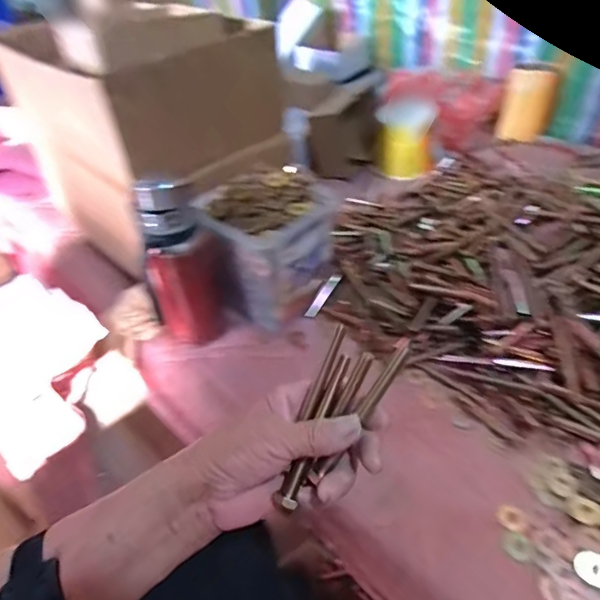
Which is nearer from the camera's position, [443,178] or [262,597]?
[262,597]

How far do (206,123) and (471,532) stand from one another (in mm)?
580

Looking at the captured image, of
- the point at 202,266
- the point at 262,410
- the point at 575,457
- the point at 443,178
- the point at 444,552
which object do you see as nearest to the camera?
the point at 262,410

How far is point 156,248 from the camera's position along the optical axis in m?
0.510

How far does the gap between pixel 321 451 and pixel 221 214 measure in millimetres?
384

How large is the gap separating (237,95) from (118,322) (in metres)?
0.352

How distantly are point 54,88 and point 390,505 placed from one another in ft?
2.616

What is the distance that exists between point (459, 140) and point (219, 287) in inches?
23.89

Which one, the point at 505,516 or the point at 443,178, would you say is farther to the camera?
the point at 443,178

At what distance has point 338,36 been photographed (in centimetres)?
116.2

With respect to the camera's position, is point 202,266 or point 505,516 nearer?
point 505,516

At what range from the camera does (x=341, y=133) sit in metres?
0.899

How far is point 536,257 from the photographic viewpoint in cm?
53.8

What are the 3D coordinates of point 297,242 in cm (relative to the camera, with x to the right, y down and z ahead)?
(-0.3, -7.1, 56.8)

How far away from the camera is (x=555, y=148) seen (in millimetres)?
921

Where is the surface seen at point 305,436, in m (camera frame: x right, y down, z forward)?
(0.003, 0.084, 0.283)

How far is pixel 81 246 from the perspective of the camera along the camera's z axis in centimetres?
80.6

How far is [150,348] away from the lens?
0.635 meters

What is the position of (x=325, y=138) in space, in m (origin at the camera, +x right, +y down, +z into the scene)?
(0.049, -0.317, 0.899)

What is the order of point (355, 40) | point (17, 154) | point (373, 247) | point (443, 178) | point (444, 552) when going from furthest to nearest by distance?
1. point (355, 40)
2. point (17, 154)
3. point (443, 178)
4. point (373, 247)
5. point (444, 552)

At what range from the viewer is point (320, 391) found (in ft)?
1.021

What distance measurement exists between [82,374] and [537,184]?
3.493 feet

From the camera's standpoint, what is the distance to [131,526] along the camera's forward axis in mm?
281
